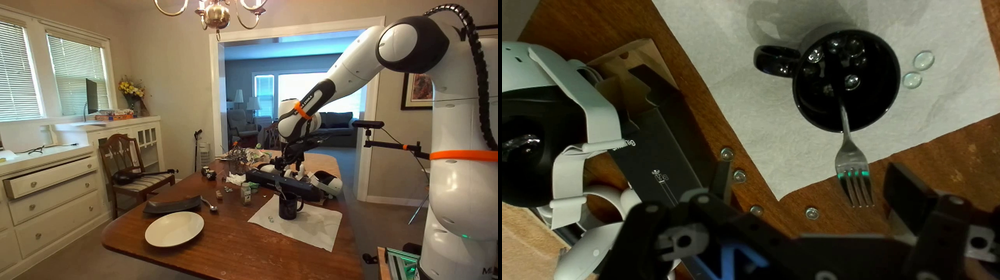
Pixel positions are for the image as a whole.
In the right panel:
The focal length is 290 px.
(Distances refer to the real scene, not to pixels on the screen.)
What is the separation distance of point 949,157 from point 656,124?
33.5 centimetres

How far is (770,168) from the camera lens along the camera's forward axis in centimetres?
37.1

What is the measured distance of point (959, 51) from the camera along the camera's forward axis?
287mm

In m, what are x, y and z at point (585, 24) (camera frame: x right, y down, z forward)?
(-0.191, -0.133, 0.327)

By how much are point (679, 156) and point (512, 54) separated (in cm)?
18.7

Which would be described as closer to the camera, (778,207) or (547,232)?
(778,207)

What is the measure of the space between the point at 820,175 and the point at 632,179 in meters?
0.229

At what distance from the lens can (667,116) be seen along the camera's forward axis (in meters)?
0.297

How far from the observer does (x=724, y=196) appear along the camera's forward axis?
0.415 ft

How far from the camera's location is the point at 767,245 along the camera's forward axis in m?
0.083

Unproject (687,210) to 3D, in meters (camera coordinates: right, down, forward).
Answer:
(-0.026, 0.028, 0.113)

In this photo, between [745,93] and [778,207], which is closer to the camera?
[745,93]

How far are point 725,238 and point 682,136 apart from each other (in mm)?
237

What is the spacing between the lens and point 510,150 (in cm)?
32.4

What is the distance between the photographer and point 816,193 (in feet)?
1.252

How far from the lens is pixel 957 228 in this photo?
0.091 meters

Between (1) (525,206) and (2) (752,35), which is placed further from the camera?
(1) (525,206)
